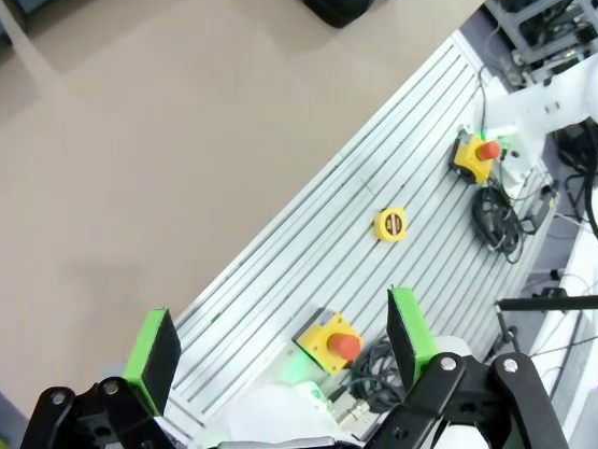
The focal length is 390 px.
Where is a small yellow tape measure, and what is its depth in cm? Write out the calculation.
Pixel: (389, 222)
Edge pixels: (390, 209), (390, 240)
Size in pixels = 240 - 209 = 31 px
Actual size ≈ 5.5 cm
Depth = focal length * actual size / size in pixels = 390 * 5.5 / 31 = 69.2 cm
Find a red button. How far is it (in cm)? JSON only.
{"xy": [344, 346], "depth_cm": 52.2}
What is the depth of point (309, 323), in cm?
61.1
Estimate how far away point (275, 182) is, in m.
0.472
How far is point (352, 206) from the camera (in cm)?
67.1
